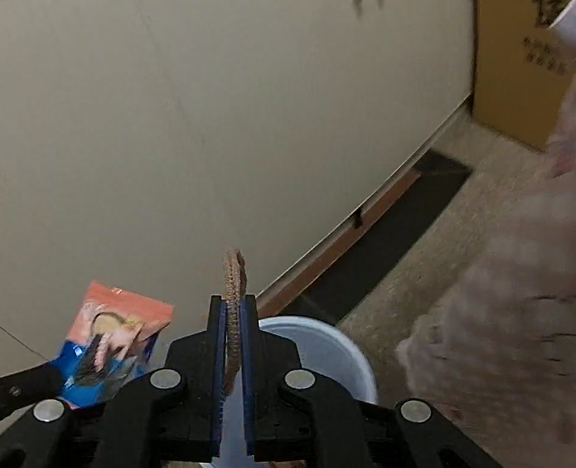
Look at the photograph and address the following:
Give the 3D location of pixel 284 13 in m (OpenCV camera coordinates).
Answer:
(0.004, -0.305, 0.454)

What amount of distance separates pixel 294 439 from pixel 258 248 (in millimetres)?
611

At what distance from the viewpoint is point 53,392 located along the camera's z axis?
15.7 centimetres

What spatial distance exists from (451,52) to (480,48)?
0.147 metres

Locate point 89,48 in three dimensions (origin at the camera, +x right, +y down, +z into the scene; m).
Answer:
(-0.201, -0.192, 0.310)

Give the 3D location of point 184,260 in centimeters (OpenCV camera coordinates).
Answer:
(-16.1, 4.3, 56.4)

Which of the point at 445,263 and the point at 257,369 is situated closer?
the point at 257,369

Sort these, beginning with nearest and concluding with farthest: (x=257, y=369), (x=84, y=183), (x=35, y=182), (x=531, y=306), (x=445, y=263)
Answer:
(x=257, y=369) → (x=531, y=306) → (x=35, y=182) → (x=84, y=183) → (x=445, y=263)

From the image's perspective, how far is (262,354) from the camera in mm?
92

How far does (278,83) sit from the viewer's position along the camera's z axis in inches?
20.21

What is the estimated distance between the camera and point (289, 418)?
0.239 feet

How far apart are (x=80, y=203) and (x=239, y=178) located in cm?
24.2

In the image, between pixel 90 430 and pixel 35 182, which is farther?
pixel 35 182

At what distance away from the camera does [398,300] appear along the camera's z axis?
2.548 ft

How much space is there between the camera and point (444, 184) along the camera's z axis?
3.109ft

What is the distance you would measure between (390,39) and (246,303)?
694mm

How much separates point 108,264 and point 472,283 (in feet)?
1.443

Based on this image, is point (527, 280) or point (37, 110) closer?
point (527, 280)

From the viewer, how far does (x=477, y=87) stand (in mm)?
984

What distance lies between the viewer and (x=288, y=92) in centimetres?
53.6

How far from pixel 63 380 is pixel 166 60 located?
355 millimetres

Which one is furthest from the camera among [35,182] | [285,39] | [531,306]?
[285,39]

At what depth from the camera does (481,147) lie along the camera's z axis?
100.5 centimetres
